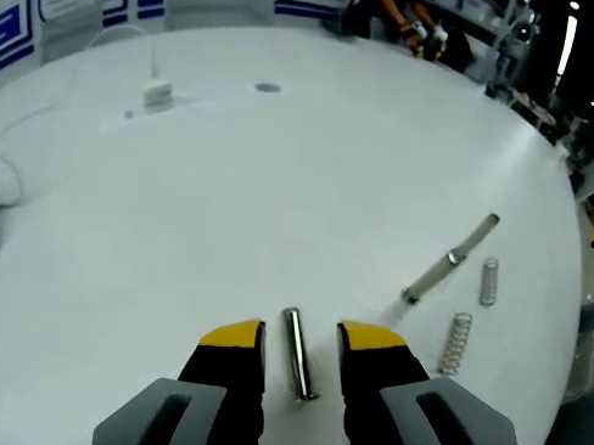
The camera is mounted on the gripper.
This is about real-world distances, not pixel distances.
Length of the straight line joining the spot at pixel [133, 190] and the spot at pixel [190, 69]? About 31.0 cm
Length of the straight line joining the spot at pixel [113, 174] and the spot at pixel [298, 169]? About 18.4 cm
Length of the straight line joining the spot at pixel [357, 173] and the spot at pixel [431, 148]? About 17.5 cm
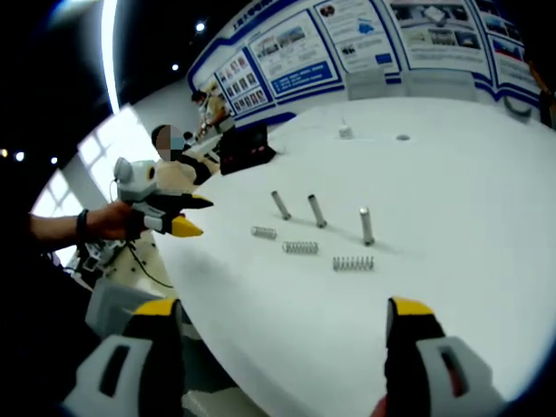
Length of the straight line joining the spot at pixel [256, 105] and the spot at pixel [320, 84]? About 134.7 cm
Length of the straight line joining the spot at pixel [385, 250] and the spot at pixel [220, 319]? About 24.4 cm
Length of the straight line joining the spot at pixel [254, 190] and the spot at pixel [278, 144]? About 32.1 cm
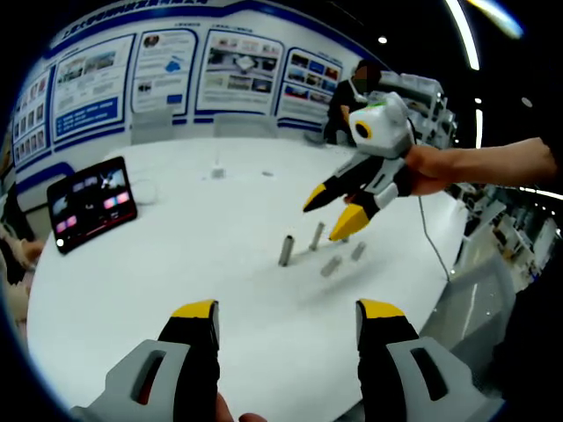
Length of the straight line joining the spot at pixel [303, 298] and the spot at pixel [140, 124]? About 197.8 cm
Length of the straight line joining the spot at pixel [340, 330] and the spot at pixel [157, 129]? About 198.9 cm
Length of the straight line joining the spot at pixel [407, 274] and the spot at pixel [174, 120]? About 226.4 cm
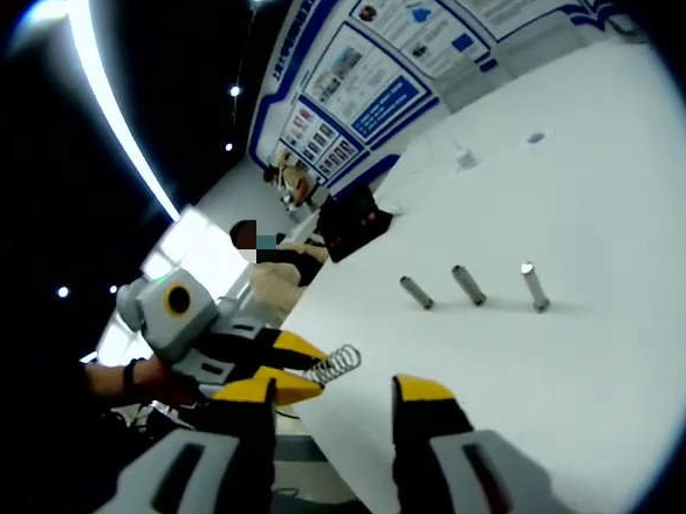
Length of the straight line joining the spot at pixel [252, 288] and the spot at pixel [406, 231]? About 87.9 cm
Length of the straight line joining the spot at pixel [208, 452] and the spot at pixel [320, 386]? About 10.2 cm
Length of the straight line joining the spot at pixel [448, 217] and the spot at pixel [498, 148]? About 21.4 cm
